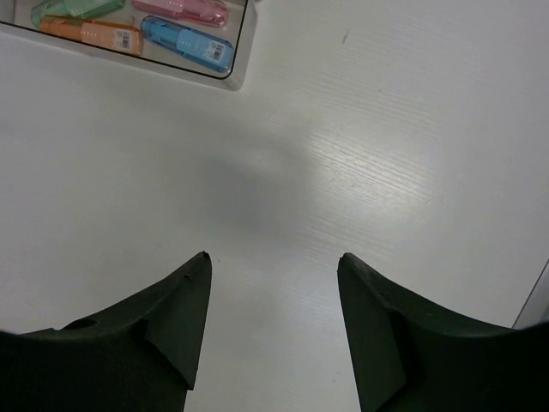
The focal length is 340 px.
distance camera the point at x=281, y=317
14.1 in.

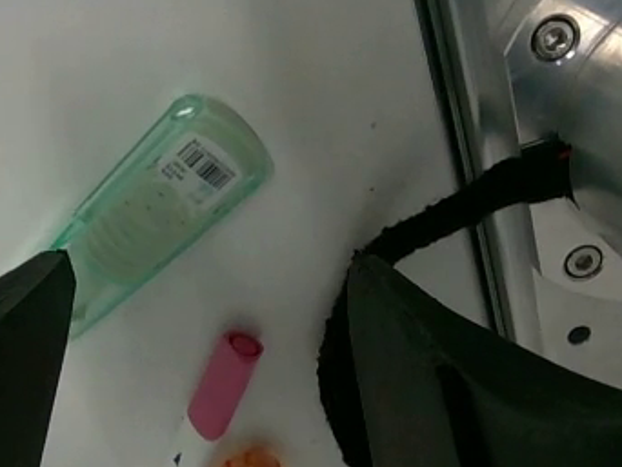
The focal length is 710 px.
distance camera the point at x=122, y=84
6.2 in.

